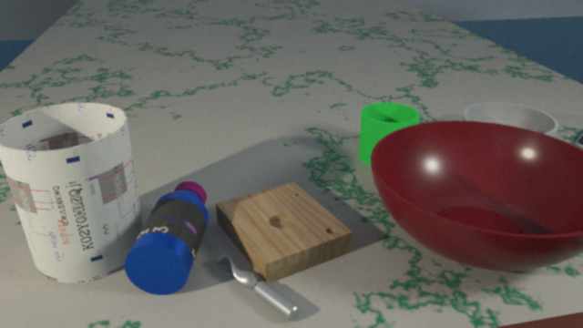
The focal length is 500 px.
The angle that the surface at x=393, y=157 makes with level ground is 66 deg.
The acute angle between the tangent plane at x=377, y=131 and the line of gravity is 0 deg.
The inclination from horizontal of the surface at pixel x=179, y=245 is 46 deg.
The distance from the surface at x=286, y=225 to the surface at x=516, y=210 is 21 cm.
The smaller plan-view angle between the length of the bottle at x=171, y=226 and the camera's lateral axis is 87 deg.
